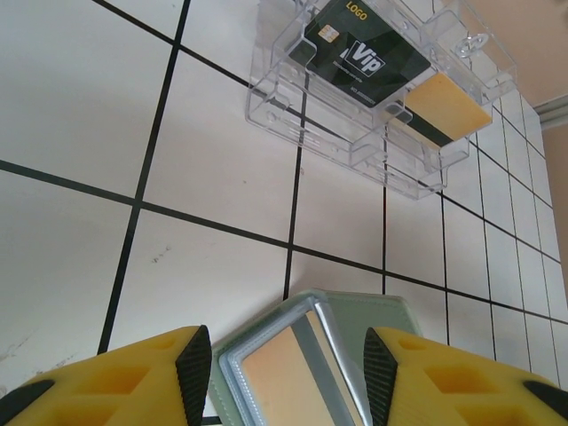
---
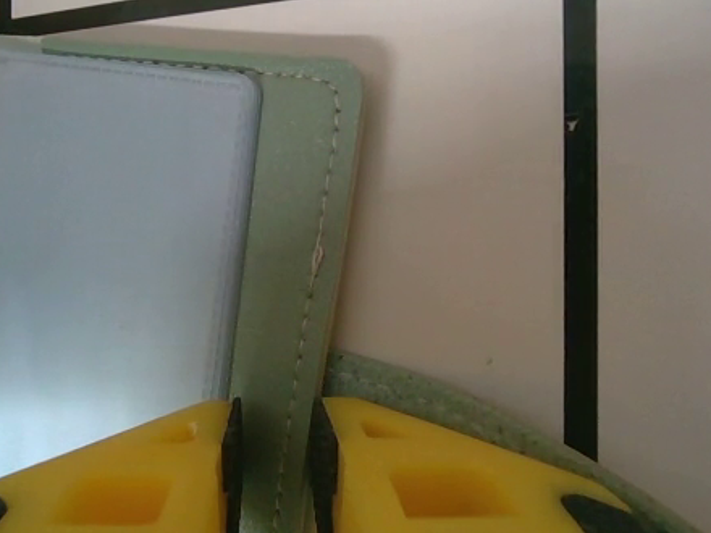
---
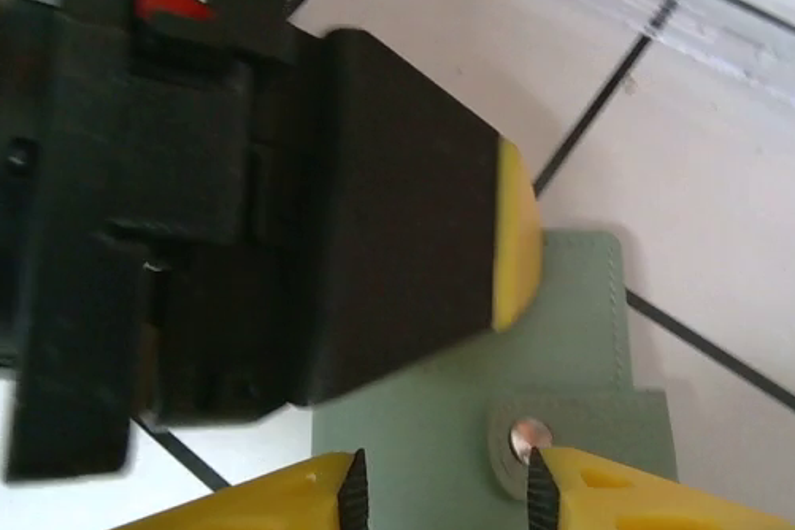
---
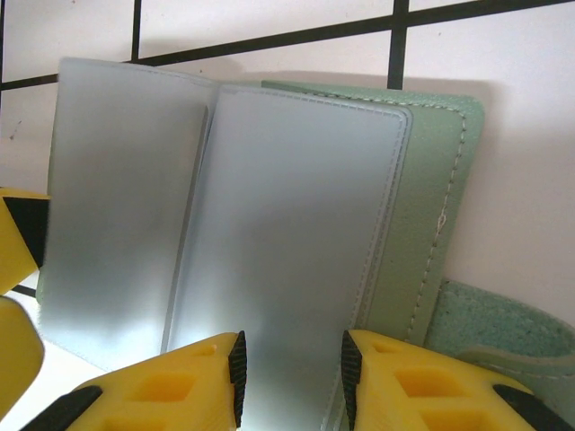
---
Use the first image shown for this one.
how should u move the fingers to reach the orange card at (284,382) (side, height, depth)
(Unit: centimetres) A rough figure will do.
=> Head 0 centimeters left, 10 centimeters down and 7 centimeters forward.
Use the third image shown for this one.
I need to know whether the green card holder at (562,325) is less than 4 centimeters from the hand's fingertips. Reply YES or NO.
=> NO.
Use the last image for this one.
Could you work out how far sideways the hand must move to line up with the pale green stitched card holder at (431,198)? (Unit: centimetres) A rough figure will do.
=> Something like 3 centimeters right.
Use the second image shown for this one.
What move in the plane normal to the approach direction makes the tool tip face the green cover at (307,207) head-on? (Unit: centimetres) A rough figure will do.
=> You'd go 0 centimeters right and 3 centimeters up.
